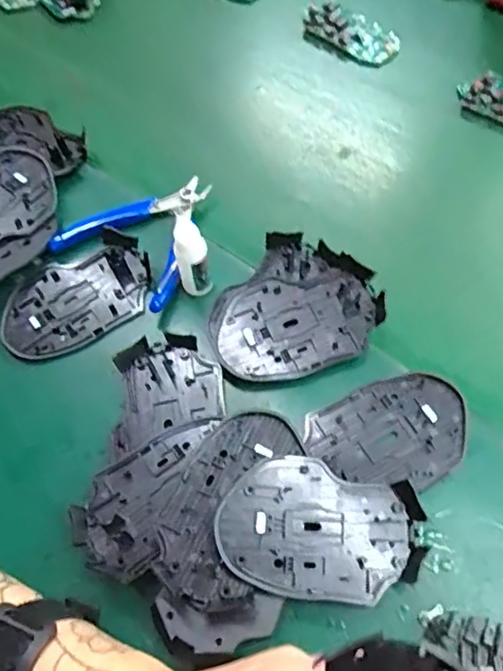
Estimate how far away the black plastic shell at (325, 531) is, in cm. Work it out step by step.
Edge pixels: (213, 526), (413, 526)
Real span ≈ 11.4 cm
Span in the image = 413 - 213 = 200 px
Focal length ≈ 570 px
Distance = focal length × real span / span in the image = 570 × 11.4 / 200 = 32.5 cm
